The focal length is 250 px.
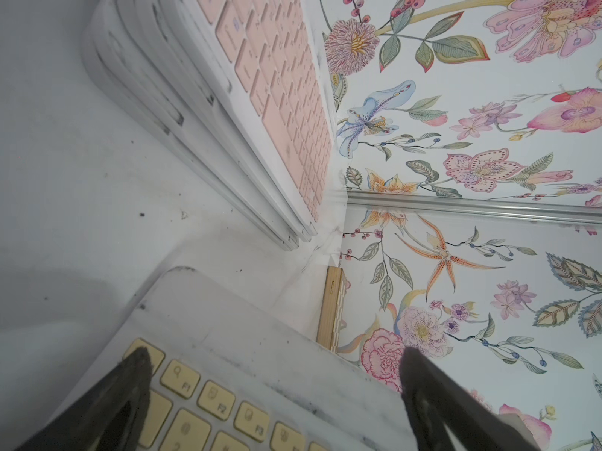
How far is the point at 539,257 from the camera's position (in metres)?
0.68

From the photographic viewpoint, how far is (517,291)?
672 millimetres

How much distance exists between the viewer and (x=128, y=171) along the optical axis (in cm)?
9.6

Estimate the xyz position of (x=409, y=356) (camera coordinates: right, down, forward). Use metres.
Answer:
(0.038, 0.044, 0.096)

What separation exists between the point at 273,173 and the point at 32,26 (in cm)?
11.8

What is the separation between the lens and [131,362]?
80mm

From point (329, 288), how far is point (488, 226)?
0.50m

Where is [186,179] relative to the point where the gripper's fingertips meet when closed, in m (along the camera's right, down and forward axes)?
(-0.051, -0.071, 0.031)

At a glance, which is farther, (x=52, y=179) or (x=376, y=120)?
(x=376, y=120)

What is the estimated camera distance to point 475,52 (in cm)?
38.3

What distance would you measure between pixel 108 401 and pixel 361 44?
463 millimetres

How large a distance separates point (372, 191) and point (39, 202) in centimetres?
79.5

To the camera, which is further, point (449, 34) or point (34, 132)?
point (449, 34)

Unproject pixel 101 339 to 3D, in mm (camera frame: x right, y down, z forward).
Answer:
(-78, 42, 92)

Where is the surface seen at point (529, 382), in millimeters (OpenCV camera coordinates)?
(501, 326, 616)

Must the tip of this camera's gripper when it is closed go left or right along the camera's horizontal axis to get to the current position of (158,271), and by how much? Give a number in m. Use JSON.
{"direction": "left", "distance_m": 0.059}

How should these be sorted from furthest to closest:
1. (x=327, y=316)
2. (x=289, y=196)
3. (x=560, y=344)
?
(x=560, y=344), (x=327, y=316), (x=289, y=196)

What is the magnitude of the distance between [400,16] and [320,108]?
223 mm

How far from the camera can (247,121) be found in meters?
0.12

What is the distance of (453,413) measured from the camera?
73 millimetres

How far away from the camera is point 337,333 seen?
22.43 inches

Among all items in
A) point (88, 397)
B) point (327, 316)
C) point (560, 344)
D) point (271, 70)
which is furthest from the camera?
point (560, 344)

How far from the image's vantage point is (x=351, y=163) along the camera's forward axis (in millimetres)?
689

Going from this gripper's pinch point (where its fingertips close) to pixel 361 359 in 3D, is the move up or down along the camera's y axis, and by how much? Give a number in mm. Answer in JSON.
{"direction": "down", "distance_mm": 286}

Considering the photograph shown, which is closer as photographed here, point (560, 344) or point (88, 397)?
point (88, 397)

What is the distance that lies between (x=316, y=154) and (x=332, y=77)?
0.27 meters

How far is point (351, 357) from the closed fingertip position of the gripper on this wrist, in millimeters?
688
